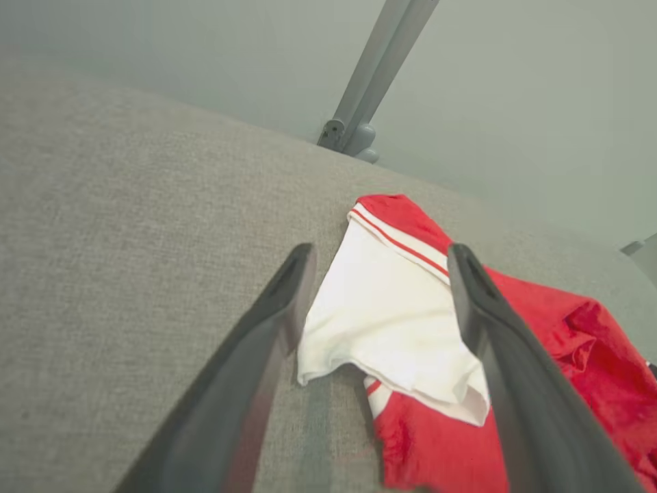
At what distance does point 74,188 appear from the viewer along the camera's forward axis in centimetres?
19.6

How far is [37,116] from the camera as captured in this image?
219mm

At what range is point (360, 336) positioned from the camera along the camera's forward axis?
6.92 inches

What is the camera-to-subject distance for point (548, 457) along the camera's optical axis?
0.049 meters

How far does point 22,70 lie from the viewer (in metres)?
0.242

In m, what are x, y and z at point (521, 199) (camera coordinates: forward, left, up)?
(0.765, -0.471, 0.114)

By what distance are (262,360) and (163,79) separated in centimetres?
58.0

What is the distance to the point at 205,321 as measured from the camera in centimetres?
17.8

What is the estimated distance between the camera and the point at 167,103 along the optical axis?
27.7 centimetres

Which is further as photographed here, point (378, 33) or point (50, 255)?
point (378, 33)

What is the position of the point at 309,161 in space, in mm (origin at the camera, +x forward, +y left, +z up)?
(300, 16, 76)

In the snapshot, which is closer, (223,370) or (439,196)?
(223,370)

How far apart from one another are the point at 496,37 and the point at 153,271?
0.569 meters

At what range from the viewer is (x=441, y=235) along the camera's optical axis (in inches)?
9.58

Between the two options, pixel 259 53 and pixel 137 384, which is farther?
pixel 259 53

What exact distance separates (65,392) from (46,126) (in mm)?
165

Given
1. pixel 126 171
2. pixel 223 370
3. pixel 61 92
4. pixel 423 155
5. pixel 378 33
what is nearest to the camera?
pixel 223 370

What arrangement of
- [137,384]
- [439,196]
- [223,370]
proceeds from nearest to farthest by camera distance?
[223,370] < [137,384] < [439,196]

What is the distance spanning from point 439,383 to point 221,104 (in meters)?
0.541

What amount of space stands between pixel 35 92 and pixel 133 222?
0.424 ft

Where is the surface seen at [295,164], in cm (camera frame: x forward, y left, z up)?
(28.8, 2.8, 6.9)

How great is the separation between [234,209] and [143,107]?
11.7cm

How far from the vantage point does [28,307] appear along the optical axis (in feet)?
0.510
